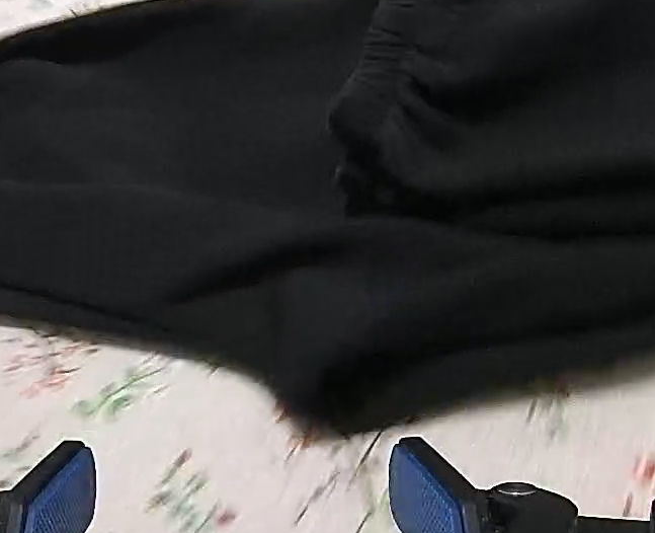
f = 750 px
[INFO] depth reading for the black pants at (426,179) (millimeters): 279
